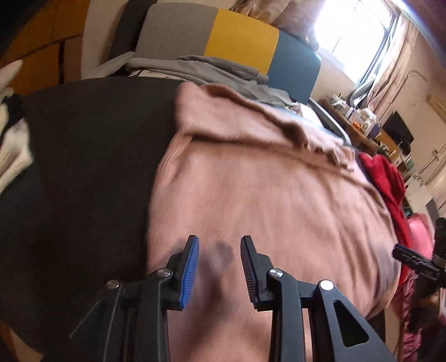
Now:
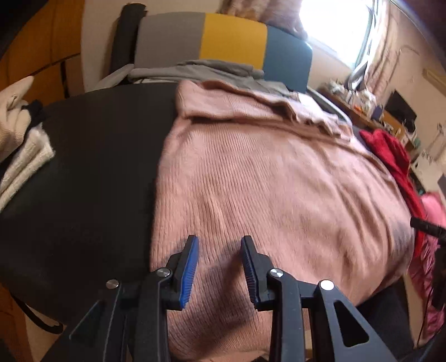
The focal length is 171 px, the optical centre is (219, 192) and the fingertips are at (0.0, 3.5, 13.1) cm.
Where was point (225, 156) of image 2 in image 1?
[228, 194]
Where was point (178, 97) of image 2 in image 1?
[178, 105]
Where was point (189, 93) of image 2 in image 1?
[191, 100]
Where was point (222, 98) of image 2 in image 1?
[227, 110]
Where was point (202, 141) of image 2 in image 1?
[203, 169]
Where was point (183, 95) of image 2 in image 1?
[184, 102]
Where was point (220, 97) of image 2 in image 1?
[225, 109]
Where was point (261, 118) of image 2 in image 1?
[270, 142]
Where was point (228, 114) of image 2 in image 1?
[234, 135]
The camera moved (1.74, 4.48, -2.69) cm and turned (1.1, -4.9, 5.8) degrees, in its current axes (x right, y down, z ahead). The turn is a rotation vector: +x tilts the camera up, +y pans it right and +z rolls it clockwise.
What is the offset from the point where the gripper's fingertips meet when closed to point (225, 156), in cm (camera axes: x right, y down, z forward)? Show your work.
Same point in image 1: (228, 194)
Lens distortion: small
Corrected for the turn = (228, 194) rotated by (-1.1, 4.9, -5.8) degrees = (243, 196)
Disparity in y = 196 - 156 = 40 px
Pixels from centre = 196 - 192 = 4 px
Depth = (focal length · move down - pixels from centre · move ahead) / disparity = (171 · 4.48 - 4 · (-2.69)) / 40 = (766.08 - (-10.76)) / 40 = 776.84 / 40 = 19.4 cm
Right of the camera = (x - centre x) · depth / focal length = (225 - 219) · 19.4 / 171 = 0.7 cm
Down from the camera = (y - centre y) · depth / focal length = (156 - 192) · 19.4 / 171 = -4.1 cm
Offset = (right, down, depth) - fingertips = (0.7, -4.1, 19.4) - (0.0, 3.5, 13.1) = (0.7, -7.6, 6.3) cm
Between the fingers? no
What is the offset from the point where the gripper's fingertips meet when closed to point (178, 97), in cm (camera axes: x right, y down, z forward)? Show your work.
Same point in image 1: (178, 105)
Lens distortion: too large to triangulate
Estimated depth ≈ 26.1 cm
Right of the camera ≈ -7.3 cm
Down from the camera ≈ -16.6 cm
Offset = (right, down, depth) - fingertips = (-7.3, -16.6, 26.1) - (0.0, 3.5, 13.1) = (-7.3, -20.1, 13.0) cm
Between the fingers? no
